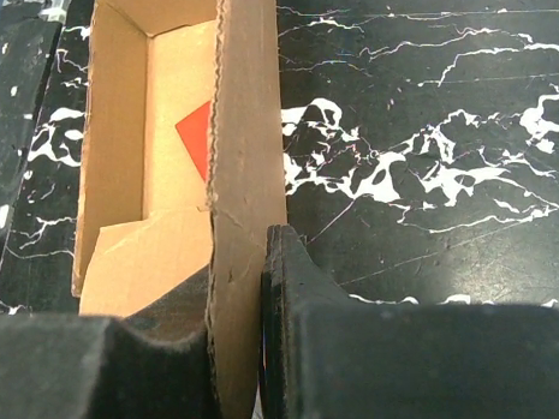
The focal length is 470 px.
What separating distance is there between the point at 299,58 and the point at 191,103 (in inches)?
2.83

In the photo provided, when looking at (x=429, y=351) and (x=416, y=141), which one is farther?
(x=416, y=141)

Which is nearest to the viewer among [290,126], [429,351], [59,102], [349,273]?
[429,351]

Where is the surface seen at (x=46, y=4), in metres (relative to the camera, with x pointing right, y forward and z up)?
(-0.180, 0.356, 0.158)

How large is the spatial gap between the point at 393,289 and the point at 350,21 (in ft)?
0.512

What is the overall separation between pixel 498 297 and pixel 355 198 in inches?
3.28

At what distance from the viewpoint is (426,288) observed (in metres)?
0.231

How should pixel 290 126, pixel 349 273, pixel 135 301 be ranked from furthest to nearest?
1. pixel 290 126
2. pixel 349 273
3. pixel 135 301

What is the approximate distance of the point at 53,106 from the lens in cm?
32.7

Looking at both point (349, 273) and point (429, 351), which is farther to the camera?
point (349, 273)

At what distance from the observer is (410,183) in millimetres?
243

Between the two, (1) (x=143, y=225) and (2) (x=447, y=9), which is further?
(2) (x=447, y=9)

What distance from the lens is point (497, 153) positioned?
23.3 cm

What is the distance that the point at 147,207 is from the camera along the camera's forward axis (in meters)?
0.282

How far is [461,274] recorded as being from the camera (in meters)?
0.228

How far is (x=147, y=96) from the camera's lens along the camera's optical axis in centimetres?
29.8

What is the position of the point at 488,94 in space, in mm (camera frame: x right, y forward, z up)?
(109, 240, 60)

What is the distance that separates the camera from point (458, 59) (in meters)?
0.248

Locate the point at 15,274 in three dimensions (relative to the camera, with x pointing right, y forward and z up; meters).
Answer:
(-0.170, 0.308, -0.042)

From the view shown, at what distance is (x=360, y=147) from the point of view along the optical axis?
0.255 meters

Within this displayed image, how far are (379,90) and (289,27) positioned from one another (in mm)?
72

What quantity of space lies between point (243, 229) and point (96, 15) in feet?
0.724

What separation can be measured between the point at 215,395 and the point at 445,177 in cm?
19.5
